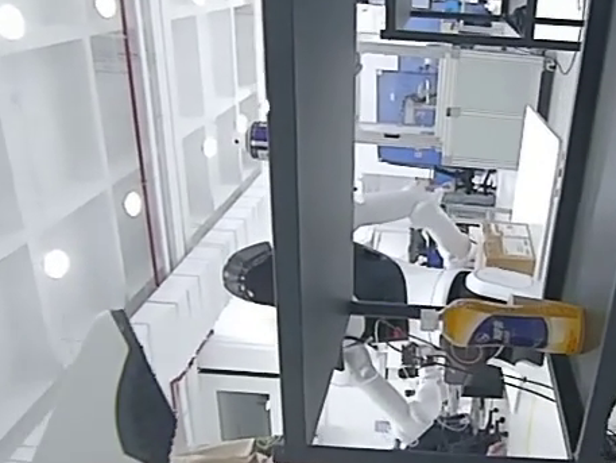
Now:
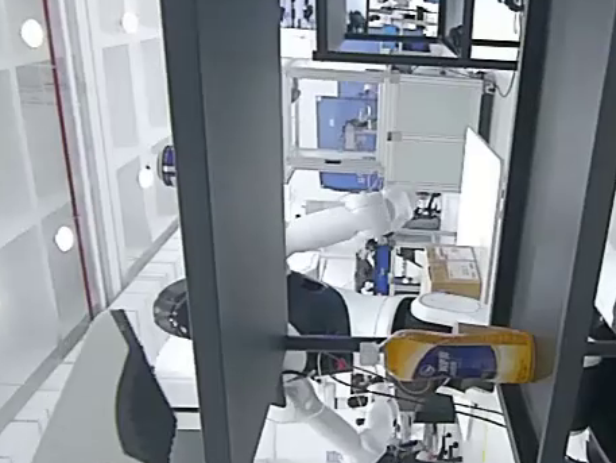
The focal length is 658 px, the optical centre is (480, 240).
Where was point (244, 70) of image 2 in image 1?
[326, 55]
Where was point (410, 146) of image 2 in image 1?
[469, 122]
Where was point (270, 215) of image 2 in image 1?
[342, 192]
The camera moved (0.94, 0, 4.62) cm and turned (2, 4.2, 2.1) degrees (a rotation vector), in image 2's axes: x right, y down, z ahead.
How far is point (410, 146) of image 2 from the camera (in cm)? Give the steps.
Same point in image 1: (469, 122)
Lens distortion: small
With the camera's turn undone = (469, 122) rotated by (-2, -4.2, -2.1) degrees = (417, 146)
Shift in x = 417 − 410 = 7 px, too small to triangulate
Depth by eye ≈ 320.6 cm
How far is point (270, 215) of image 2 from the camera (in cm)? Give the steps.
Same point in image 1: (342, 192)
Lens distortion: small
With the camera's turn undone = (342, 192) rotated by (-2, -4.2, -2.1) degrees = (290, 220)
Shift in x = 290 − 270 = 20 px
Pixels from centre = 290 − 480 = -190 px
Depth = (focal length × move right − pixels from centre × move ahead) ÷ shift = (658 × 0.94 − (-190) × 4.62) ÷ 20 = (618.52 − (-877.8)) ÷ 20 = 1496.32 ÷ 20 = 74.8 cm
